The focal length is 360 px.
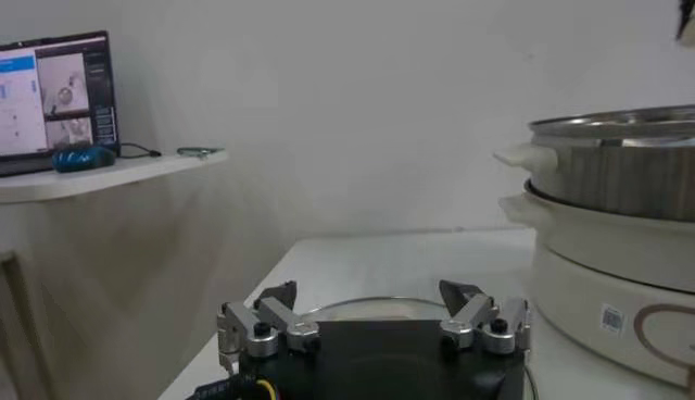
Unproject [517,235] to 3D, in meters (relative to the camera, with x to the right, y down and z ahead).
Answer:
(0.315, 0.060, 0.672)

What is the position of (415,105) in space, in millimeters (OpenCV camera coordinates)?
(125, -189, 694)

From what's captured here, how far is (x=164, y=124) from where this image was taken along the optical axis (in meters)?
0.792

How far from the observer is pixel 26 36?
0.800 m

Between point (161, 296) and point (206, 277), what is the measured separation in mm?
147

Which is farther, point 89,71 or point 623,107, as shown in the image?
point 89,71

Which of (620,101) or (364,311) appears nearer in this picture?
(364,311)

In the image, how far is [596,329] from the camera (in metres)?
0.325

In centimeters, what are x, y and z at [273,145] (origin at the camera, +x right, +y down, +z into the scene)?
(-16.6, -12.4, 76.0)

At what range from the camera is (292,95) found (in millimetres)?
730

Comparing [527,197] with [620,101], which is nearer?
[527,197]

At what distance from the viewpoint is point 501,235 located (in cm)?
68.0

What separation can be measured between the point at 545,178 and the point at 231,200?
2.115 ft

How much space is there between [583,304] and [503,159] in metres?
0.158

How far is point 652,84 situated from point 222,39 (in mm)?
807

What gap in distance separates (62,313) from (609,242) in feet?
4.096

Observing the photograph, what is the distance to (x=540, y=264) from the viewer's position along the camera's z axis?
40.4 cm

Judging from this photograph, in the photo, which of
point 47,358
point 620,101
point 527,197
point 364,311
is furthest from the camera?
point 47,358

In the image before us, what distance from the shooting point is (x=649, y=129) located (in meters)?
0.263

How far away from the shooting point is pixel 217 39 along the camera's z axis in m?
0.728

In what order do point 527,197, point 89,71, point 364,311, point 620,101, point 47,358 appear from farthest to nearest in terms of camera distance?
point 47,358, point 89,71, point 620,101, point 364,311, point 527,197

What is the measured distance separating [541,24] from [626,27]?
0.136 metres

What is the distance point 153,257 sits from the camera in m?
0.878
